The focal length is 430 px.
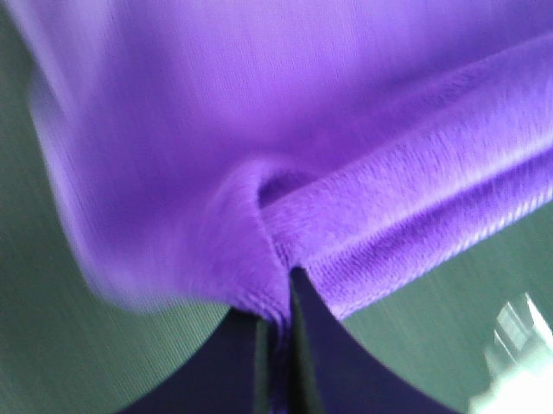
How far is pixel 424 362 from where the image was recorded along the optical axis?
0.235 m

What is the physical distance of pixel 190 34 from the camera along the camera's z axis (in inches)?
6.87

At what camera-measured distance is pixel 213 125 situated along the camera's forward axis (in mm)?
181

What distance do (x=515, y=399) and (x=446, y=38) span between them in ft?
0.716

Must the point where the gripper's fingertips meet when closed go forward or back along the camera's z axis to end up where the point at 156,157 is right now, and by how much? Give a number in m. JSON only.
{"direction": "forward", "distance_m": 0.054}

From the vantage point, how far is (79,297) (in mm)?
170

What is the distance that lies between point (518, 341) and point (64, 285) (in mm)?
250

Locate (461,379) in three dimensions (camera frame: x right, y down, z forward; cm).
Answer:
(10.7, 11.0, 24.6)

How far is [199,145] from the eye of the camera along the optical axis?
7.05 inches

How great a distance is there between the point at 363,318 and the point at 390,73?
0.402 feet

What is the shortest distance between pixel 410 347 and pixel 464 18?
17.1 centimetres

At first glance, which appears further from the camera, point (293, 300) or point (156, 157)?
point (156, 157)

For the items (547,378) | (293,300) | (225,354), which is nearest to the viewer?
(225,354)

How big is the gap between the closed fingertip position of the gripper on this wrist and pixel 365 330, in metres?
0.117

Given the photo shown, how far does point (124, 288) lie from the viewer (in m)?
0.175

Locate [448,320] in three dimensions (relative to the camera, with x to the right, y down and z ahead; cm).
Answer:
(9.6, 7.3, 23.7)

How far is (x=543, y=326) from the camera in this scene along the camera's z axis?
26.2cm

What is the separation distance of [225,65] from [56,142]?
0.073 metres

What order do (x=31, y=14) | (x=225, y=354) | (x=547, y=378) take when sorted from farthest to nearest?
(x=547, y=378) > (x=31, y=14) > (x=225, y=354)

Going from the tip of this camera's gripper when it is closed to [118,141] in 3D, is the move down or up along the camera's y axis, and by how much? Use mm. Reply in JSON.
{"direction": "up", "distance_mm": 50}

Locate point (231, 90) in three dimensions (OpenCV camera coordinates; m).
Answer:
(-0.019, -0.042, 0.182)

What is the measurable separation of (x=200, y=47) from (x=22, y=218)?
0.095 m

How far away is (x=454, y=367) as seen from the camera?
0.243 metres

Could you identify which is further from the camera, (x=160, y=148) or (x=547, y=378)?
(x=547, y=378)

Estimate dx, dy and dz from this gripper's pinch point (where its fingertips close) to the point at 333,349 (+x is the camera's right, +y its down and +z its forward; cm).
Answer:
(1.1, -0.2, -4.3)

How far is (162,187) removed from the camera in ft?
0.576
